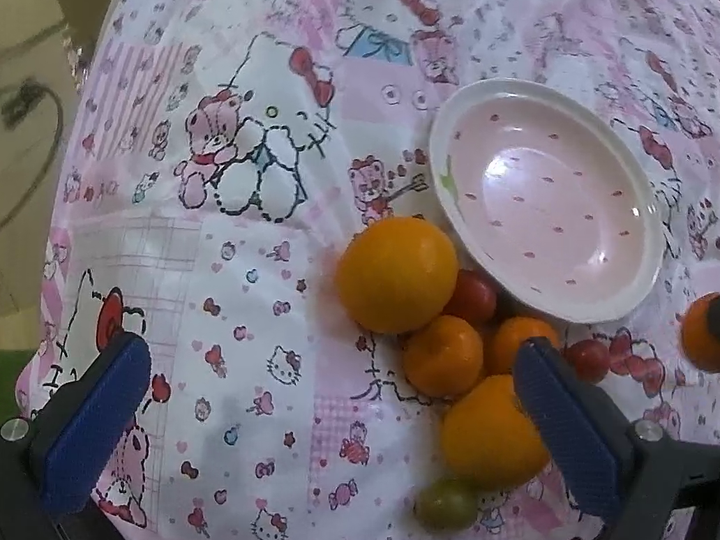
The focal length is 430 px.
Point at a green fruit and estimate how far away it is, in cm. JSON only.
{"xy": [446, 505], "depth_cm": 16.2}
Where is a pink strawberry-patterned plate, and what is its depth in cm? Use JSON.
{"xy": [543, 193], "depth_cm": 29.3}
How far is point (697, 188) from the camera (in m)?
0.312
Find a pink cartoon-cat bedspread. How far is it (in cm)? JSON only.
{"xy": [294, 23], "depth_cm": 29.8}
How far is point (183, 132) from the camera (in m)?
0.260
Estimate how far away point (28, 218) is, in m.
0.741
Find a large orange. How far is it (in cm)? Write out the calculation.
Pixel: (395, 275)
Edge pixels: (348, 314), (447, 235)
Size in pixels = √((447 - 348)² + (314 - 235)²) = 127 px
Physical size ≈ 6.3 cm
Depth = focal length · physical size / size in pixels = 430 · 6.3 / 127 = 21.3 cm
